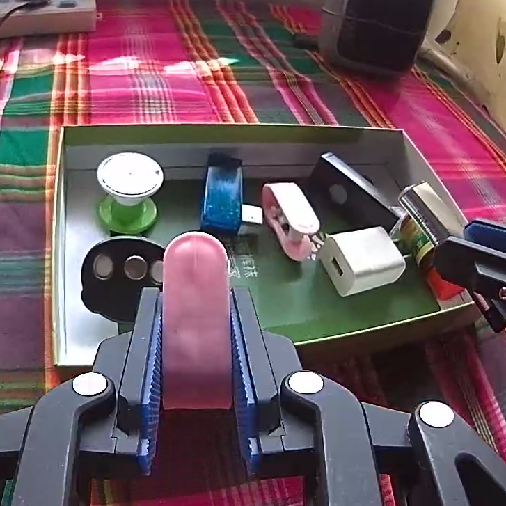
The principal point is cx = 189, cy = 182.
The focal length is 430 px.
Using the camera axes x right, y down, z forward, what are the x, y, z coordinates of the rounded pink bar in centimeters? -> (0.2, 2.4, 11.2)
